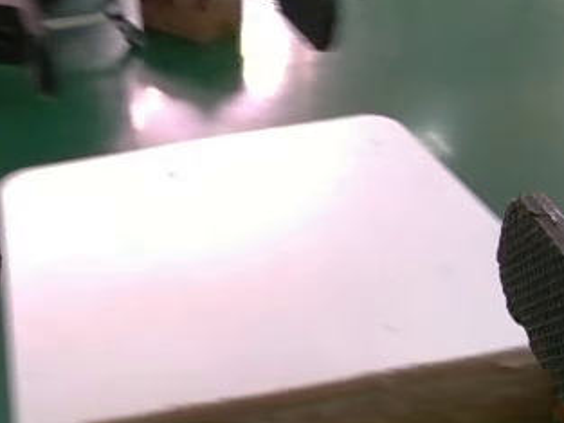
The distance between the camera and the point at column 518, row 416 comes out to 41 cm.
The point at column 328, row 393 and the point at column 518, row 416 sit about 10 cm from each other.
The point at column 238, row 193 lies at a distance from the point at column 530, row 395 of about 57 cm.
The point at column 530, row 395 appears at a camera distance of 40 cm.
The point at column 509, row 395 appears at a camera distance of 40 cm.
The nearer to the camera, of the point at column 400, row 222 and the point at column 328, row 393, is the point at column 328, row 393.
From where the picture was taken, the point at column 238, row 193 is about 93 cm away.
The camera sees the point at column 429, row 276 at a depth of 82 cm.
